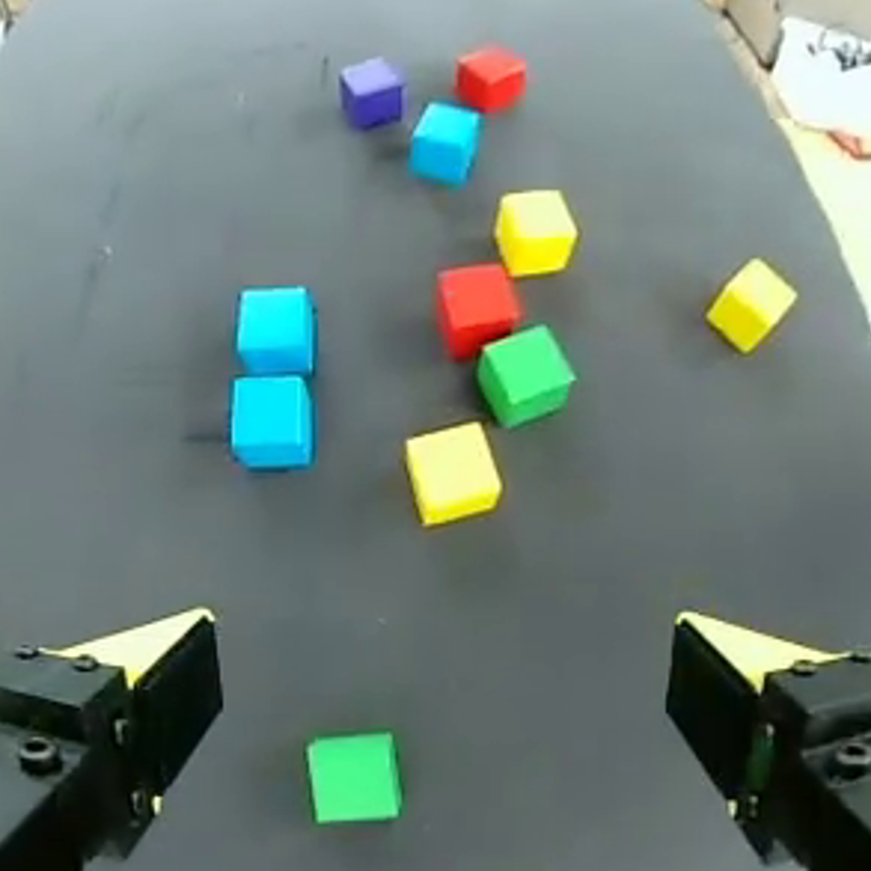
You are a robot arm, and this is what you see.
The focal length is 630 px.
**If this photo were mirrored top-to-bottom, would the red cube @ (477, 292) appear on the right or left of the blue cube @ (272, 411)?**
right

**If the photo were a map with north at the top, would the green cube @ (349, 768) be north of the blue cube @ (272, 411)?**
no

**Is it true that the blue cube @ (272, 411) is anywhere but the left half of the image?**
no

